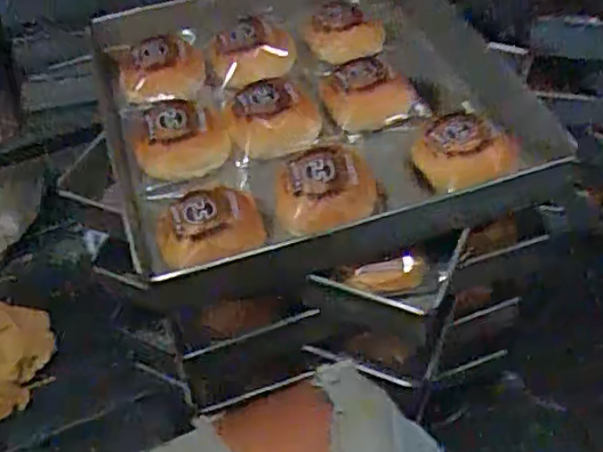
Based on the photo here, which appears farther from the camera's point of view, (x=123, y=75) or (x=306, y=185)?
(x=123, y=75)

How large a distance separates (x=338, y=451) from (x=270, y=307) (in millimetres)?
206

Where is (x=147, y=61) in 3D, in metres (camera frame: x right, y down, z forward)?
(-0.170, -0.183, 0.765)

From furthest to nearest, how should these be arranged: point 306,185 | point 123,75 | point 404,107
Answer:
point 123,75, point 404,107, point 306,185

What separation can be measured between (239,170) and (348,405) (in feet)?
0.98

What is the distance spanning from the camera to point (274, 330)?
26.74 inches

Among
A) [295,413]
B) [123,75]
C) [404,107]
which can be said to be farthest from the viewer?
[123,75]

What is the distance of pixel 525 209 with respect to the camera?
667mm

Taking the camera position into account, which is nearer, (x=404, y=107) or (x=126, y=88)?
(x=404, y=107)

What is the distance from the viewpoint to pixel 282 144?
74.0 cm

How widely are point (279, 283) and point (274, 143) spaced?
168mm

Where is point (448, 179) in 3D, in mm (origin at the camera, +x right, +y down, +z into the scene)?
(137, -44, 646)

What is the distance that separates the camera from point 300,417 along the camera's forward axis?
1.613 feet

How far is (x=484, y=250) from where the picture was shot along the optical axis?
708 millimetres

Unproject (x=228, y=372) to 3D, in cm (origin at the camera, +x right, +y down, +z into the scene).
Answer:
(-7.3, 14.6, 70.9)

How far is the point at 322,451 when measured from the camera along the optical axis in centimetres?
47.9

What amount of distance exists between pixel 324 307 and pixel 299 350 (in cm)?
6.4

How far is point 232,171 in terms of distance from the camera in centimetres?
70.7

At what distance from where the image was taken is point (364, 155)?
2.264 feet

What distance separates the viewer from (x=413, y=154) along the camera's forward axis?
0.68 meters

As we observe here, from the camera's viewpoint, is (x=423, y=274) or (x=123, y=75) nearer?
(x=423, y=274)

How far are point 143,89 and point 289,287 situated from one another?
33.1 centimetres

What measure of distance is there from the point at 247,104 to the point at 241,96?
0.01 meters
